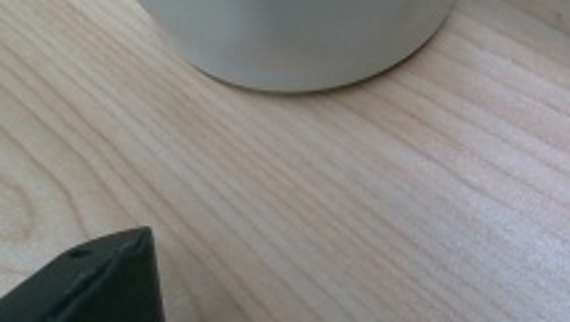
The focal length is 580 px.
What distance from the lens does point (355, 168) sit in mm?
111

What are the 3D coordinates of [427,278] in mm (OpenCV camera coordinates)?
(25, 20, 97)

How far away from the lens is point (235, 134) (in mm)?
119

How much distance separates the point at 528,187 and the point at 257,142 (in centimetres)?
5.3

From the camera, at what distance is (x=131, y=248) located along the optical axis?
0.250 ft

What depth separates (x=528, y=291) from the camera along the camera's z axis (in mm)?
93

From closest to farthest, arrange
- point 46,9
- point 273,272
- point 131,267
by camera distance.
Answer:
1. point 131,267
2. point 273,272
3. point 46,9

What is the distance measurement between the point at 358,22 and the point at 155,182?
0.048 meters

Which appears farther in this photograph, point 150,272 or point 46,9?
point 46,9

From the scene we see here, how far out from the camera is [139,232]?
81 millimetres

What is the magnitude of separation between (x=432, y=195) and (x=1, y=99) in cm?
9.1

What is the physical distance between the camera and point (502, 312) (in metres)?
0.092

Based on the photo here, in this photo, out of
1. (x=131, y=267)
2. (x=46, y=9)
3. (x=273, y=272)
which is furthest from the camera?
(x=46, y=9)

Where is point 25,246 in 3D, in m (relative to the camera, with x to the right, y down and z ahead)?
(-0.046, 0.016, 0.113)

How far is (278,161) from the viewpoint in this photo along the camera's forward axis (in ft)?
0.376

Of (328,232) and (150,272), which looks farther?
(328,232)

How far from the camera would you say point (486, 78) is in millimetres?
117

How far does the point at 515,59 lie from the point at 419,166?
34 millimetres

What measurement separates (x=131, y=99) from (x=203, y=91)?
0.048 feet

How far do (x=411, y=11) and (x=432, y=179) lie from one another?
32 millimetres

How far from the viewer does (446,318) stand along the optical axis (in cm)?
9.3

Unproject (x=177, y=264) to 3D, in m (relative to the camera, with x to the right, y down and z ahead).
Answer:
(-0.018, 0.019, 0.106)

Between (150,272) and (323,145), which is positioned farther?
(323,145)
